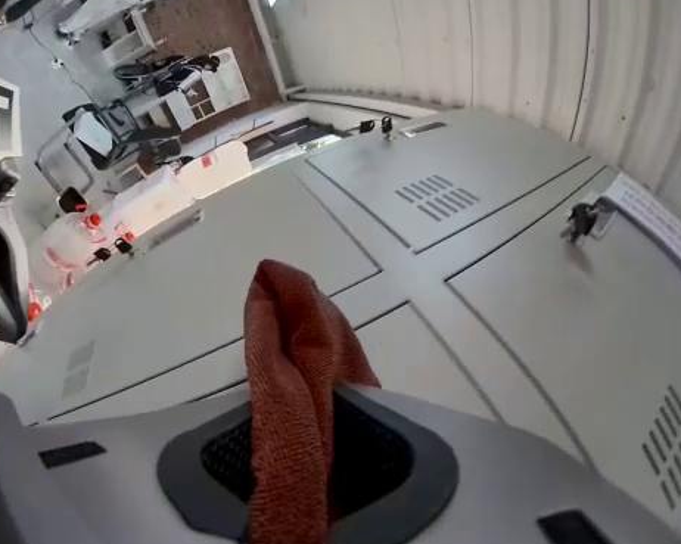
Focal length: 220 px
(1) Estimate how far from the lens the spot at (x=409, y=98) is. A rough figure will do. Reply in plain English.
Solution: The spot at (x=409, y=98) is at a depth of 1794 millimeters.
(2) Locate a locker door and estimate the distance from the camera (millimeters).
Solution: (x=504, y=291), 139 millimeters
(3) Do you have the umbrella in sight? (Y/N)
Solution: N
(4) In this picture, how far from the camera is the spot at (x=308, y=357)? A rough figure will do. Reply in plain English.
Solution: The image puts the spot at (x=308, y=357) at a depth of 78 millimeters.
